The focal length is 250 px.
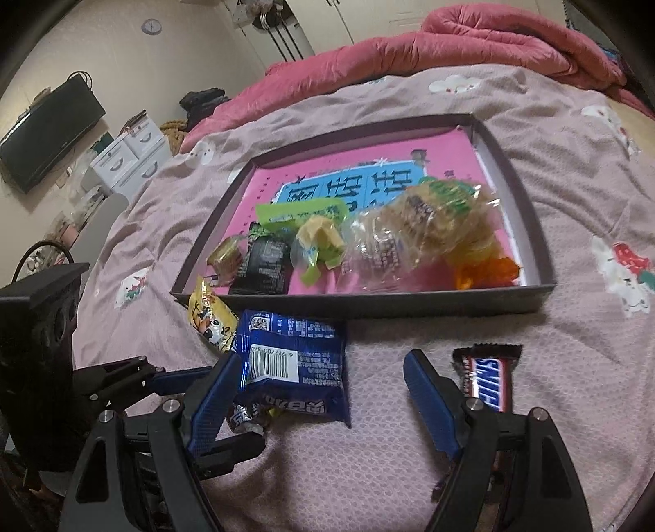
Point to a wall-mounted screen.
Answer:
(48,130)

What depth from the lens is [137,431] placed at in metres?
0.056

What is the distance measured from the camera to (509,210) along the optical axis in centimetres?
14.8

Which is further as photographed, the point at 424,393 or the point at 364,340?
the point at 364,340

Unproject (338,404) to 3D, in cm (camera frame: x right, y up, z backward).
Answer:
(0.7, -6.4, -12.7)

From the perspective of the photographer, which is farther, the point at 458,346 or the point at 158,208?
the point at 158,208

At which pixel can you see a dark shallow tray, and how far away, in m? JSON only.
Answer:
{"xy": [368, 304], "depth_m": 0.142}

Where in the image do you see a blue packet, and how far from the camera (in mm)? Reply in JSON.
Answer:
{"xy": [292, 364], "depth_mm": 129}

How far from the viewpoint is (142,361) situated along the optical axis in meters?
0.156

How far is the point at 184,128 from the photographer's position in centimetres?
133.4

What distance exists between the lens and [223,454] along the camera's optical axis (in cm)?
9.9

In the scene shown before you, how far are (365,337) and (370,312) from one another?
0.016 m

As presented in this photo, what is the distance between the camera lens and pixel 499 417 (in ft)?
0.208

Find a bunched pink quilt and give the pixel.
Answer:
[470,45]

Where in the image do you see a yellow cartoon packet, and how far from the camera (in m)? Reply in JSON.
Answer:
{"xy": [209, 319], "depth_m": 0.158}

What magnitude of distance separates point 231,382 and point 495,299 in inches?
5.36

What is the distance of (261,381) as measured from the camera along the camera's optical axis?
116mm

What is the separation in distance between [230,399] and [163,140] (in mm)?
1790

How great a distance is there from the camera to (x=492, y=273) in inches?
4.73

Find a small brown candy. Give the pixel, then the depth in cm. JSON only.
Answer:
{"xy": [245, 420], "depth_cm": 13.6}

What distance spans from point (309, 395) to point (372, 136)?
0.282m

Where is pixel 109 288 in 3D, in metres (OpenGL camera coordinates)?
(-0.402, -0.004, -0.341)

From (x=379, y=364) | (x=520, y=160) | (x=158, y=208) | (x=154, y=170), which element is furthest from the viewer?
(x=154, y=170)
